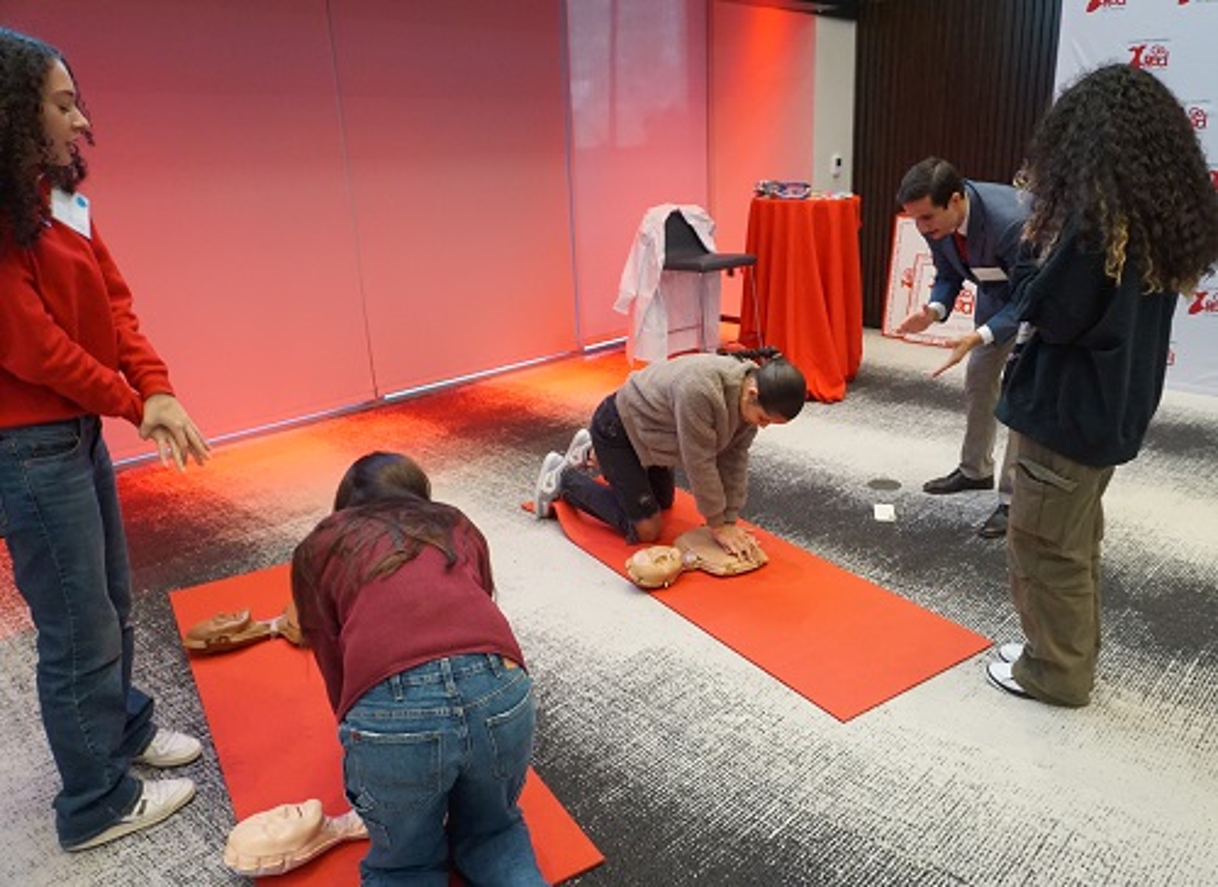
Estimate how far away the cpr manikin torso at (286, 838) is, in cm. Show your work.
Endpoints: (225, 866), (354, 810)
Physical size ≈ 25.2 cm
Size in pixels = sqrt((354 - 225)^2 + (866 - 810)^2) = 141 px
Focal length ≈ 930 px
Distance = focal length * physical size / size in pixels = 930 * 25.2 / 141 = 166.2 cm
